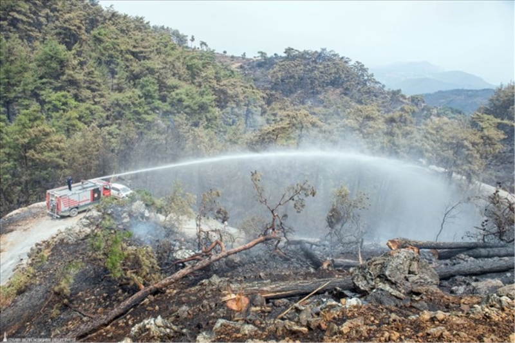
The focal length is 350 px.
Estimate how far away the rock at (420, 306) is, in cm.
631.6
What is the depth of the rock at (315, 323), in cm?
567.0
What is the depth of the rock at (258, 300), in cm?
730.1
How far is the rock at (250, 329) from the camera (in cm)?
589.8
